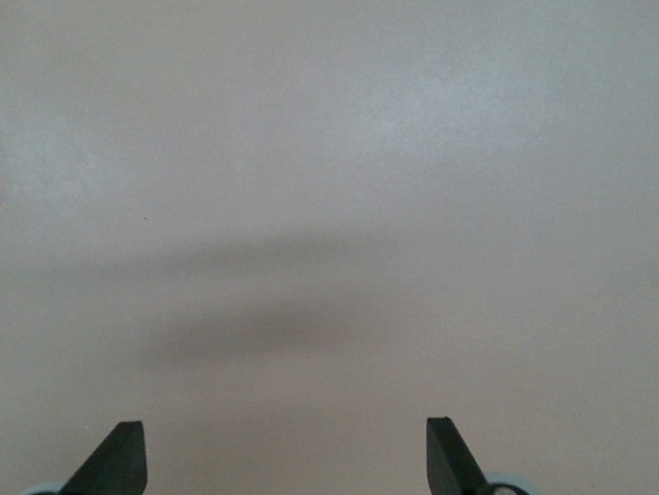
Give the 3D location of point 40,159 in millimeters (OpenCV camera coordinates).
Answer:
(-330, -101, 536)

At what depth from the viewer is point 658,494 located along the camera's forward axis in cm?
55.6

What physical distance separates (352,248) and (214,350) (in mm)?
204

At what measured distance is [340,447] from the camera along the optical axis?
57.2cm

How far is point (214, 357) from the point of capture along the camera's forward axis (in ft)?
1.845

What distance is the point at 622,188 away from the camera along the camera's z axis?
0.503 meters

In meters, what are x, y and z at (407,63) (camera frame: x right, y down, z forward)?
(0.080, -0.190, 0.496)

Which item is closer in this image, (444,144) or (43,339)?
(444,144)

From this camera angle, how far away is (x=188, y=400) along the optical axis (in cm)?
57.4

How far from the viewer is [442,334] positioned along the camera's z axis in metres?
0.541

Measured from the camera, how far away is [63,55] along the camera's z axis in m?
0.515

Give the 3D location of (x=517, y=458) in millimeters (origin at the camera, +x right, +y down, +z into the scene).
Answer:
(220, 247, 560)

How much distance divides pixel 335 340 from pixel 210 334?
0.481ft

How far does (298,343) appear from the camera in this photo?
55.3 cm

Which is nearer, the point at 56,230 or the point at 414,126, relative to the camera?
the point at 414,126

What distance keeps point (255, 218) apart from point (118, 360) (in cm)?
24.5

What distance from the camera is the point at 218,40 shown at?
0.503 meters

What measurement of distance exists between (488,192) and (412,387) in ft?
0.776

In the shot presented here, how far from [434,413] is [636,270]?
270 millimetres

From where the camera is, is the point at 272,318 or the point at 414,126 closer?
the point at 414,126

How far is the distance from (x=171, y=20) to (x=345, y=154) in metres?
0.233
